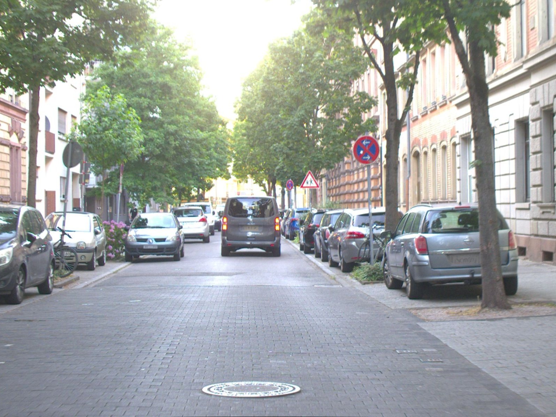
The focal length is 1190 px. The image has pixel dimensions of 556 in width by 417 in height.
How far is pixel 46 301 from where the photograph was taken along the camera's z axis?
62.4 ft

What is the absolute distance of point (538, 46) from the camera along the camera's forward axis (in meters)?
28.3

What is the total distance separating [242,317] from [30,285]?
15.7ft

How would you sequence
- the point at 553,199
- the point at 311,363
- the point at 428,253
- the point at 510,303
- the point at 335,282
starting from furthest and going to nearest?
the point at 553,199 → the point at 335,282 → the point at 428,253 → the point at 510,303 → the point at 311,363

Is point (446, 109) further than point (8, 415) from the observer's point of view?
Yes

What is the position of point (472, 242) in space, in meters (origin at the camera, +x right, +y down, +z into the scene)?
(2.91, 0.51, 17.88)

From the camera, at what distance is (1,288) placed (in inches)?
709

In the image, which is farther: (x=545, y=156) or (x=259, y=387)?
(x=545, y=156)

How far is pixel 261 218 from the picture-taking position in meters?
36.2

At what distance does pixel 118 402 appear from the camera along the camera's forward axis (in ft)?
28.9

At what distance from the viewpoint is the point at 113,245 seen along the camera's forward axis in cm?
3481

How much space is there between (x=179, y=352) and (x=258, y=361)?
35.5 inches

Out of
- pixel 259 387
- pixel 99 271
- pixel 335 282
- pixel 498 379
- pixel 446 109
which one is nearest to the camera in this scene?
pixel 259 387

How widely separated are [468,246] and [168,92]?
35172mm

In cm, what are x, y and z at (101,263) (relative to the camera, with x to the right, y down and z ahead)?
(-441, 137, 2968)

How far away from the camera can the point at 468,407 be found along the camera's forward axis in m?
8.81

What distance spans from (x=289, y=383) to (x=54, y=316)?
21.9 feet

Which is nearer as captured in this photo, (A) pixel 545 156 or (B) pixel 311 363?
(B) pixel 311 363

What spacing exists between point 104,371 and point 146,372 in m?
0.40

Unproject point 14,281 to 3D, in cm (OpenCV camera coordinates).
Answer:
(-405, 112, 1823)

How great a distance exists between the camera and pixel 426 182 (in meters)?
48.2

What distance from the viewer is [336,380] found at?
10012 mm

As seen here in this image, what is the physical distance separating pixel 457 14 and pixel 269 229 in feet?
68.9
